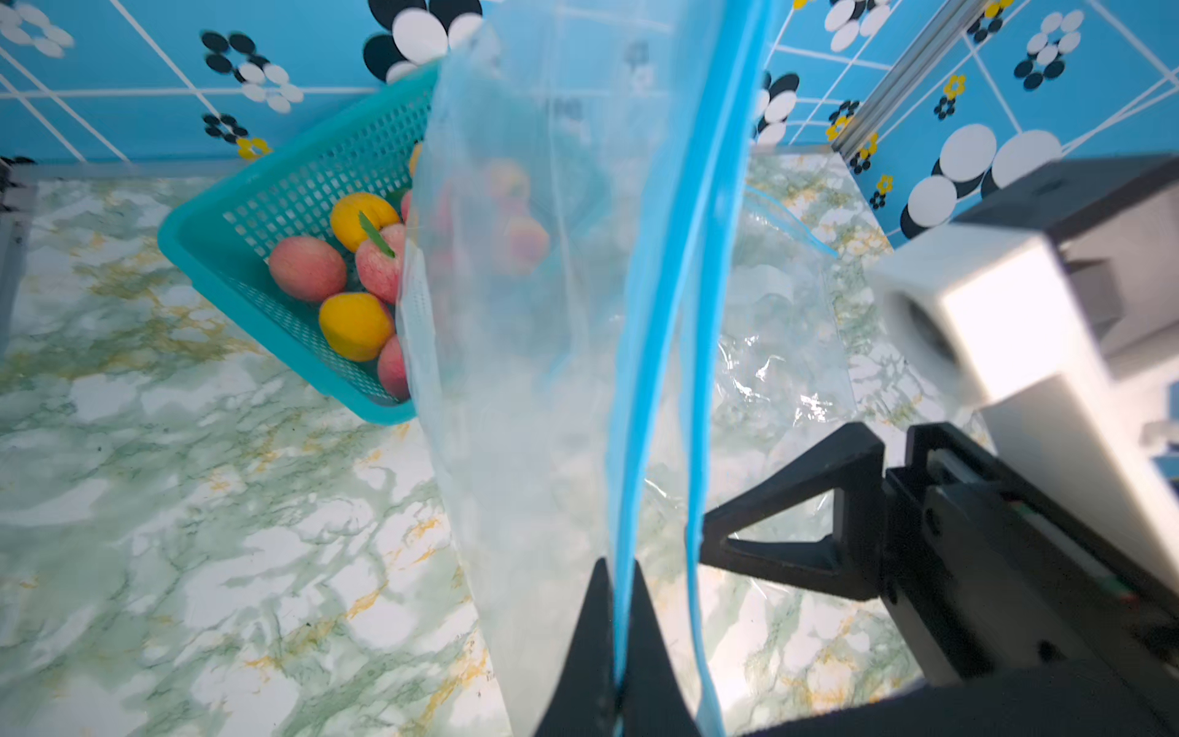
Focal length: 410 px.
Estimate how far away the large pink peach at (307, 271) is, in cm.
39.0
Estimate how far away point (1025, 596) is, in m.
0.100
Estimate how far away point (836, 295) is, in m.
0.649
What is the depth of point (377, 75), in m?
0.472
